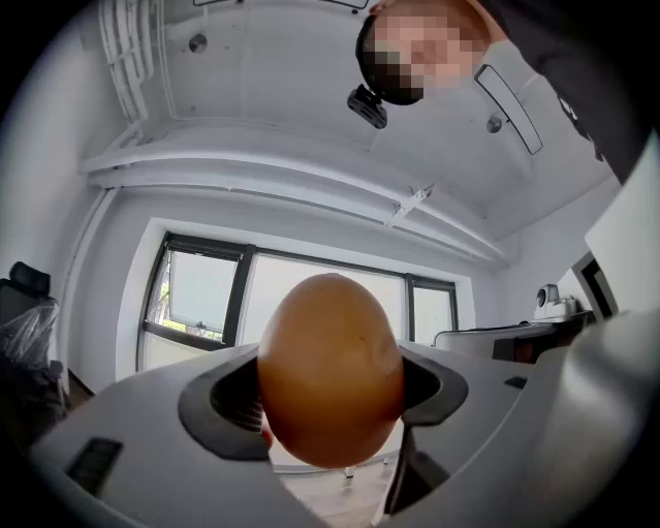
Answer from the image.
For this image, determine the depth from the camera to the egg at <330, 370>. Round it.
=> 2 in
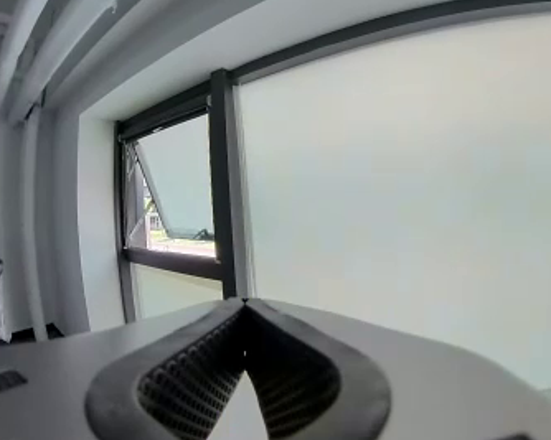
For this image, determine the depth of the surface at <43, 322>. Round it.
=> 56 in
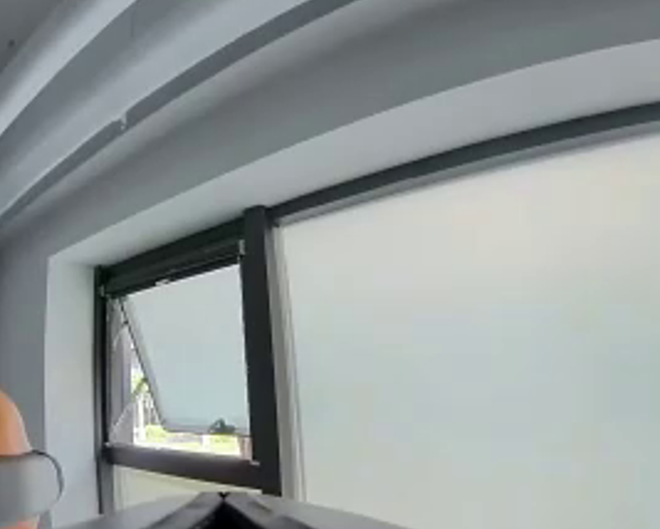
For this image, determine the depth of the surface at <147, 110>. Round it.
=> 40 in
